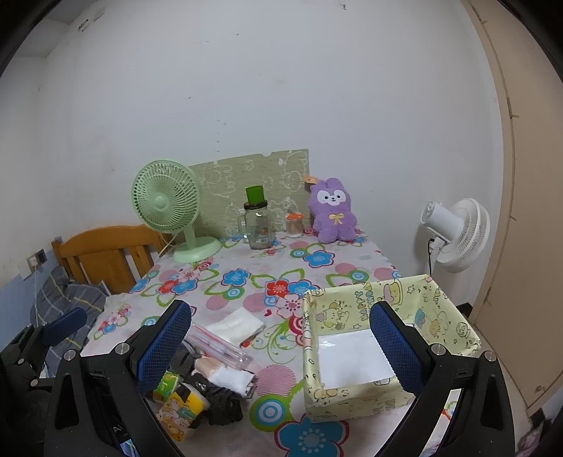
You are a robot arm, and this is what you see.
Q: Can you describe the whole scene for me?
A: A table with a colourful flower-patterned cover stands against a pale wall, with a green fan, a jar with a green top and a purple plush toy towards the back. An open, patterned pale yellow bin sits on the right, and a pile of mixed items lies on the left near the front. A wooden chair back is on the left, a white fan is on the right, and black robot grippers show along the bottom.
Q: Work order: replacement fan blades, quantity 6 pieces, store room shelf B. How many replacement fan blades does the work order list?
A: 6 pieces
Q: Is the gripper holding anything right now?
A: No, nothing appears to be held in the gripper's fingers.
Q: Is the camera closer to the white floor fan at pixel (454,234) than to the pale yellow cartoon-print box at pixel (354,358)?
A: No.
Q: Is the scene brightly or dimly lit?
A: Fairly bright and even
